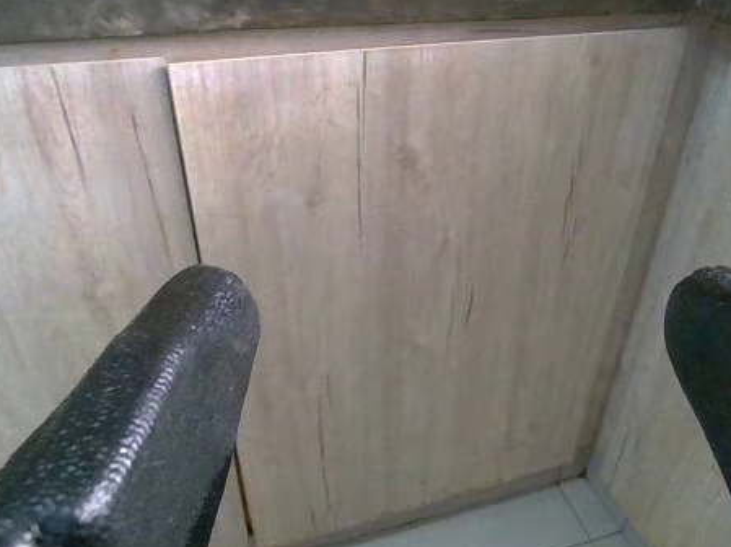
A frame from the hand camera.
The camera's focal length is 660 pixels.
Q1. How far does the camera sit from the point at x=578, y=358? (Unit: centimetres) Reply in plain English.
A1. Measured from the camera, the point at x=578, y=358 is 83.2 centimetres away.

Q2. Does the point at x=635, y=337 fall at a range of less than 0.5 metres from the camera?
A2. no

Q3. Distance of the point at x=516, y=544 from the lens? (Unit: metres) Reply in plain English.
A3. The camera is separated from the point at x=516, y=544 by 0.926 metres.

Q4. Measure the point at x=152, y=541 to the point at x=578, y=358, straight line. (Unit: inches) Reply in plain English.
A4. As the crow flies, the point at x=152, y=541 to the point at x=578, y=358 is 32.5 inches.

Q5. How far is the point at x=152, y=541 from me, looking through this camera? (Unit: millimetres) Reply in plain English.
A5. The depth of the point at x=152, y=541 is 64 millimetres.

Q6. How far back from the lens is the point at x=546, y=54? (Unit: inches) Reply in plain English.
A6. The range from the camera to the point at x=546, y=54 is 22.5 inches.

